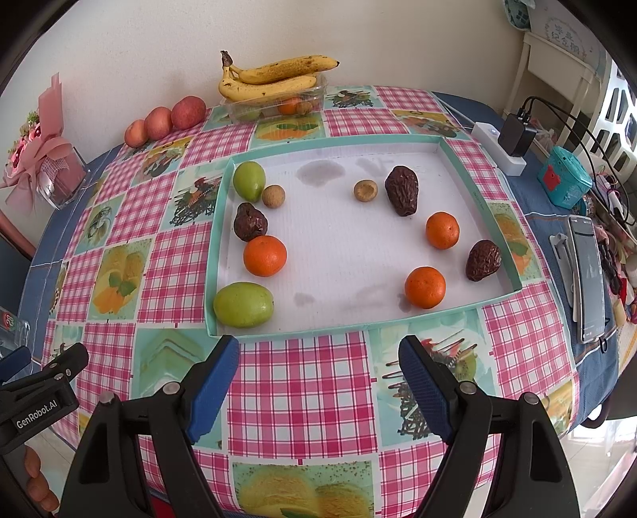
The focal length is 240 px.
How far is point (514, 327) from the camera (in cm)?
18.3
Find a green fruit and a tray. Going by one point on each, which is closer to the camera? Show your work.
Green fruit: at (242, 305), depth ~ 18.5 cm
Tray: at (352, 254), depth ~ 23.0 cm
Depths: 18.5 < 23.0
Closer to the camera: green fruit
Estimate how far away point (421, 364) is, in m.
0.08
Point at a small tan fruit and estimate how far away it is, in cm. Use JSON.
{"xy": [273, 197], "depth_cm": 24.7}
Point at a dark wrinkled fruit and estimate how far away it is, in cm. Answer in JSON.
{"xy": [401, 184], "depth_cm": 23.0}
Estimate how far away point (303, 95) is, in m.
0.31
